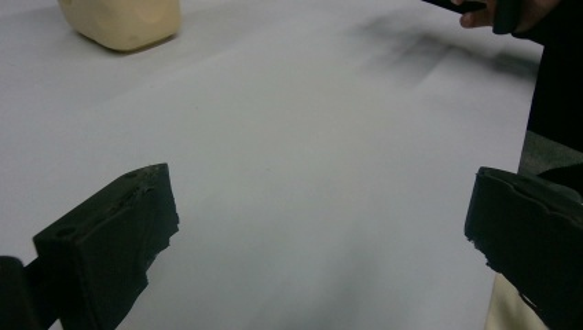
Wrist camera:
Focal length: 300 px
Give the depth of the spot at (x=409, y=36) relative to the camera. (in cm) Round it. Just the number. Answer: 39
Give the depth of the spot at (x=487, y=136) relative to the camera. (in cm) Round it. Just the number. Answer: 27
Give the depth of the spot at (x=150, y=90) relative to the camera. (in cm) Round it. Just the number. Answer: 24
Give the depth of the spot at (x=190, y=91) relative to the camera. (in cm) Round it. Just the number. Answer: 25
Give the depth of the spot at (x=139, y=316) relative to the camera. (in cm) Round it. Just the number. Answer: 13
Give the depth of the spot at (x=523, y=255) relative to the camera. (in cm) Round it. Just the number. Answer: 7
